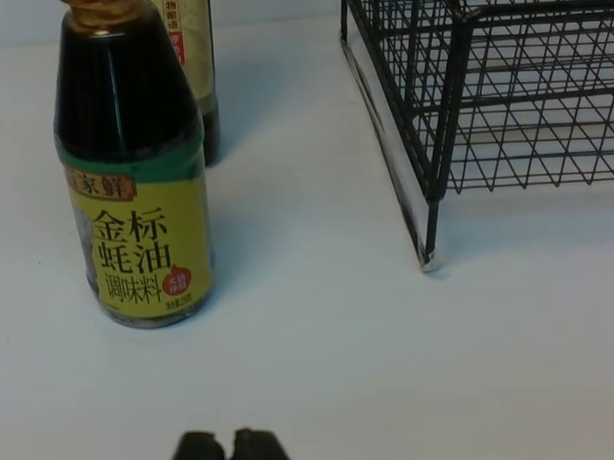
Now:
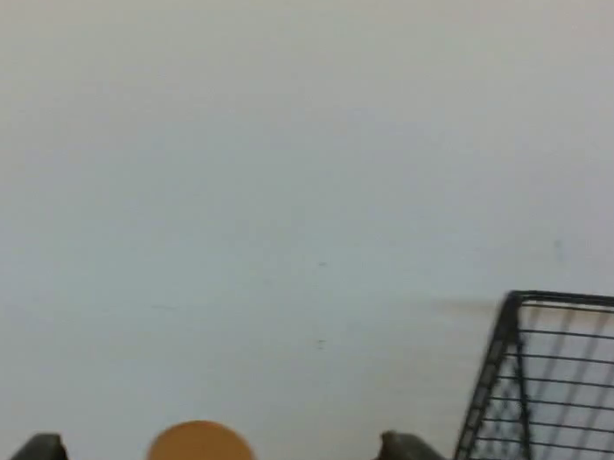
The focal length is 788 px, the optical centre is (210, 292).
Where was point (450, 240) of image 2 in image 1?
out of view
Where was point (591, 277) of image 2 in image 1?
out of view
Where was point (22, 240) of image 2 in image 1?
out of view
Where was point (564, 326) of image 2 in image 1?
out of view
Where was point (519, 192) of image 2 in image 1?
out of view
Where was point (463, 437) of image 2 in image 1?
out of view
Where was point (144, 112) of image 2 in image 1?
out of view
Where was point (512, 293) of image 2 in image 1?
out of view
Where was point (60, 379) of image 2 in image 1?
out of view
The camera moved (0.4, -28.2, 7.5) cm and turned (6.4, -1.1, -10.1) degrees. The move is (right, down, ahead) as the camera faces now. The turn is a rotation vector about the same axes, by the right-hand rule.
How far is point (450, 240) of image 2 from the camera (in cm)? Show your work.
Match in image 1: out of view, so can't triangulate
Depth ≈ 35.9 cm
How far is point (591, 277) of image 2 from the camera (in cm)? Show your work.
Match in image 1: out of view, so can't triangulate
Depth ≈ 36.6 cm
